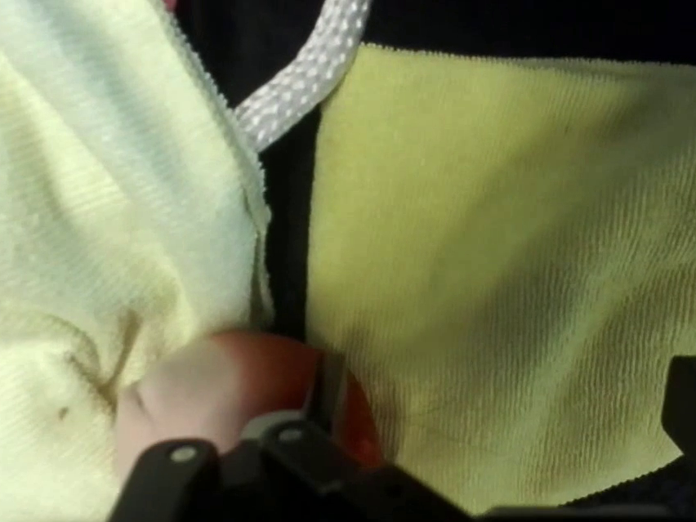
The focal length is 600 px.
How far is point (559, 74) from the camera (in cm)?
18.8
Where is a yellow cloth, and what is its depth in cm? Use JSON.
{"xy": [583, 211], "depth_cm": 18.8}
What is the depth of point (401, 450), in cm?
20.6
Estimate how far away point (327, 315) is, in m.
0.205
